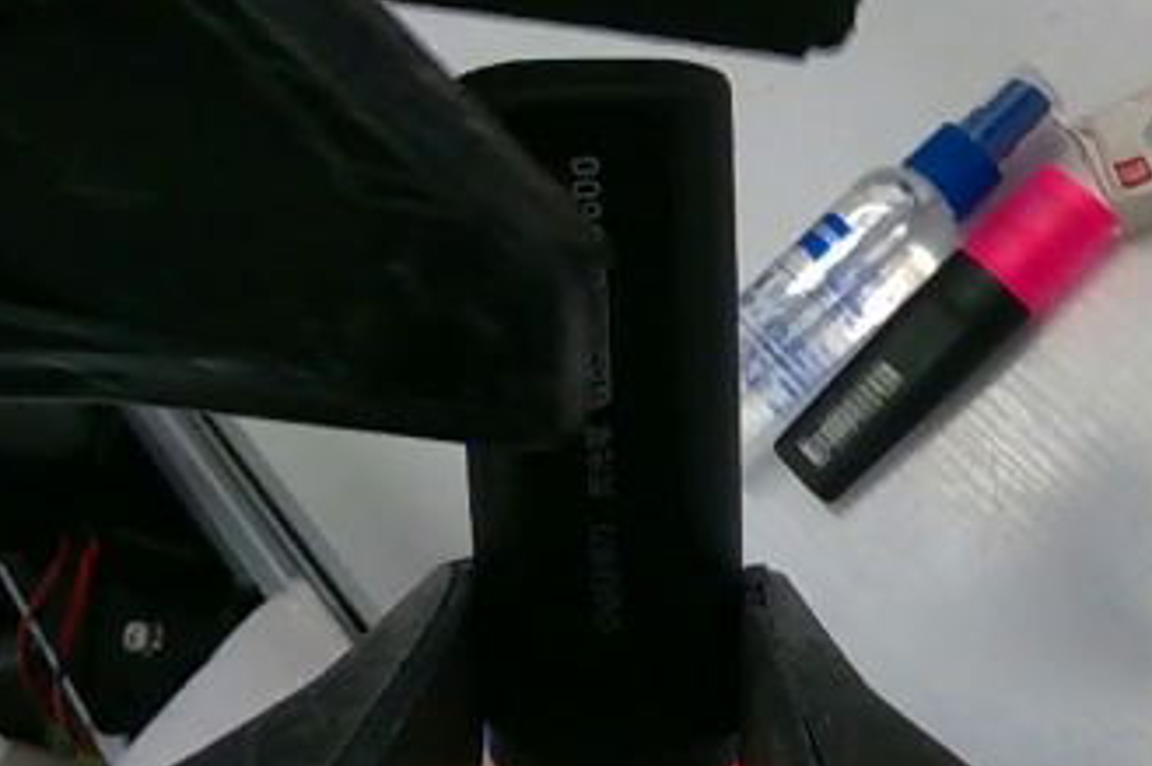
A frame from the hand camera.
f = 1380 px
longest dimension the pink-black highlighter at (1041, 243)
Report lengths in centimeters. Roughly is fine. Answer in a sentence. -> The span of the pink-black highlighter at (1041, 243) along its longest direction is 11 cm.
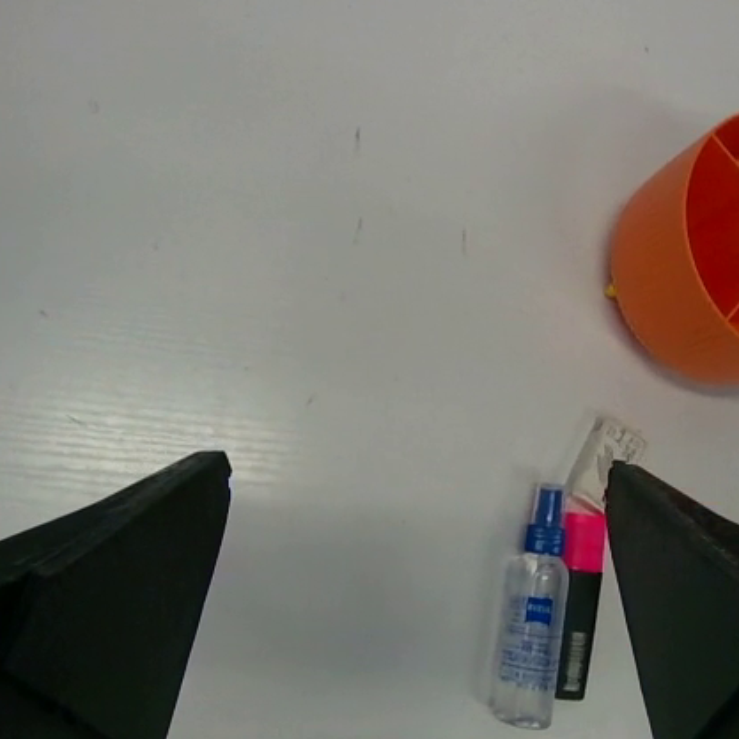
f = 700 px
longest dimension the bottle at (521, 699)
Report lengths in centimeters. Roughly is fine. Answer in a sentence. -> The span of the bottle at (521, 699) along its longest direction is 13 cm.
